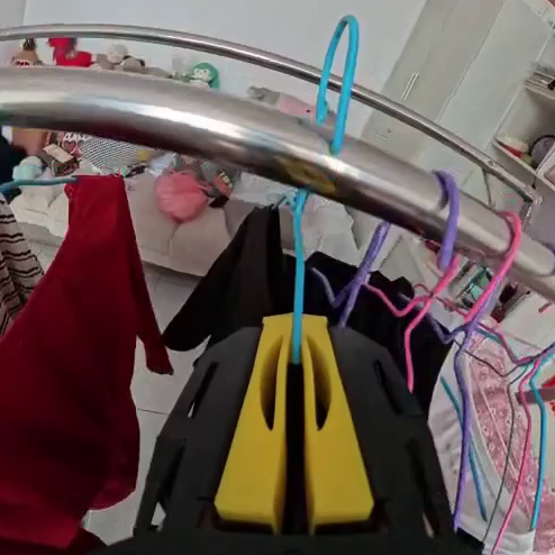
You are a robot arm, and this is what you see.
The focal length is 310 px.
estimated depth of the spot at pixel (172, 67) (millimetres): 1822
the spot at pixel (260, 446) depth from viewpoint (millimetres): 66
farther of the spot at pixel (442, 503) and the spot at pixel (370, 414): spot at pixel (370, 414)
